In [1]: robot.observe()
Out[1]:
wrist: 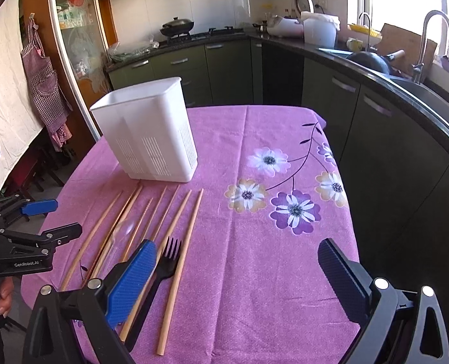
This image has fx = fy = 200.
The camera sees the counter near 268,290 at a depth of 8 inches.
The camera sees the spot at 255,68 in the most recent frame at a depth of 60 inches.
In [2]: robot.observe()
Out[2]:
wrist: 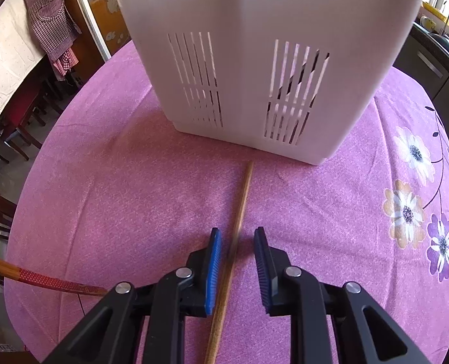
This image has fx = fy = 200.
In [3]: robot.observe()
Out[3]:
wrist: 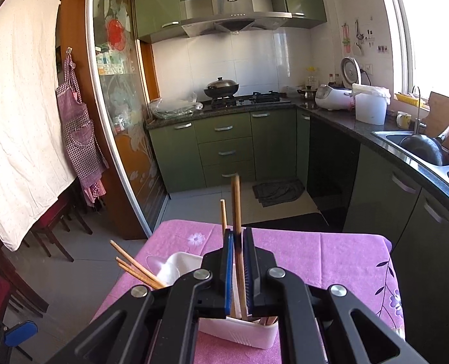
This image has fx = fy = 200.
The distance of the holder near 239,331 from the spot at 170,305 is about 7 inches.
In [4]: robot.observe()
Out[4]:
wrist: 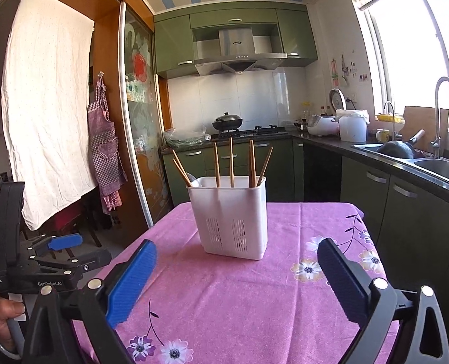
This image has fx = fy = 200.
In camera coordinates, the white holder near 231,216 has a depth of 14 inches.
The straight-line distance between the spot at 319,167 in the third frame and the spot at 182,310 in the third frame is 56 inches.
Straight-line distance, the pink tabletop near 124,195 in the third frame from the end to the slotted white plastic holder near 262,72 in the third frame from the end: 5 inches.
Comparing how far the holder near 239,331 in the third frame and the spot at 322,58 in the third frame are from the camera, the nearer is the holder near 239,331 in the third frame.
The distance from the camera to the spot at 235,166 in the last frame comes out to 75 inches.
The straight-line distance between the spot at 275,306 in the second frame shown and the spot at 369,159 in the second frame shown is 6 inches.
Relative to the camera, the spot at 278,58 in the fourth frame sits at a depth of 66 inches.
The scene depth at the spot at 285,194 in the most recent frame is 79 inches.
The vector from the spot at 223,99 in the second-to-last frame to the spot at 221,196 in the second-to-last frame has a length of 36 inches.
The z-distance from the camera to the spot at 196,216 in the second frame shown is 5 inches.
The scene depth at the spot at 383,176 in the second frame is 5 inches.
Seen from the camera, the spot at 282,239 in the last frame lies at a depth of 17 inches.
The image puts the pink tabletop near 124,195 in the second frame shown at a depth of 6 inches.
